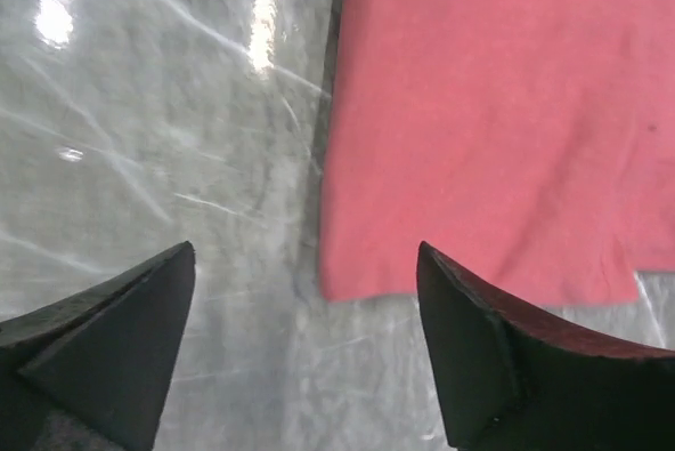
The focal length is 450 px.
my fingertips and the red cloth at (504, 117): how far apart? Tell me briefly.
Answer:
Distance is 16.8 centimetres.
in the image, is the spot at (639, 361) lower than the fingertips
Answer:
Yes.
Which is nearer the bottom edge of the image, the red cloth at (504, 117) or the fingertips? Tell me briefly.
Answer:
The fingertips are nearer the bottom of the image than the red cloth at (504, 117).
